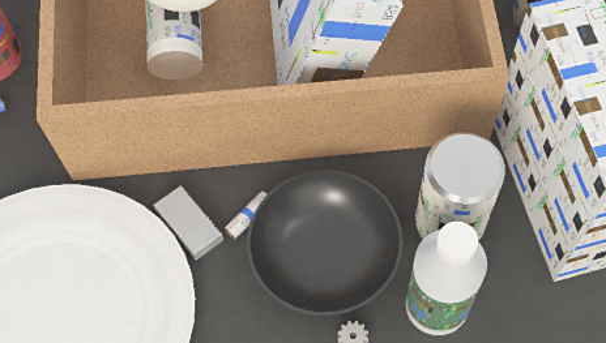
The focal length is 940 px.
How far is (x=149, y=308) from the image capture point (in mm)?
840

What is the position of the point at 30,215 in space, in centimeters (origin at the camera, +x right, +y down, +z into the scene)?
(-24.6, 4.0, 87.8)

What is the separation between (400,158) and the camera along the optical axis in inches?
35.58

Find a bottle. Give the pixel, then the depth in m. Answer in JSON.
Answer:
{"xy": [446, 278], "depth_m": 0.716}

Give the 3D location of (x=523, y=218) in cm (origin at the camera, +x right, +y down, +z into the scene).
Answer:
(20.8, 4.5, 87.2)

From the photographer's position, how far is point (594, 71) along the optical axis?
707 millimetres

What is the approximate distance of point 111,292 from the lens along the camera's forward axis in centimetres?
85.2

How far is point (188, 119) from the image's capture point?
818mm

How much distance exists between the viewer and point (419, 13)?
0.972m

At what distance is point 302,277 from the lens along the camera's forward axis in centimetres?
85.1

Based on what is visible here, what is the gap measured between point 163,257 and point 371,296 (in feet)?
0.626

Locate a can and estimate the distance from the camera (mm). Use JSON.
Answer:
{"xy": [459, 183], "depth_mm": 757}

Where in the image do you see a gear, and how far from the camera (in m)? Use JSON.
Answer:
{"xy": [355, 333], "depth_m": 0.819}

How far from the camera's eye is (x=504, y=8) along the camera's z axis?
3.200 ft
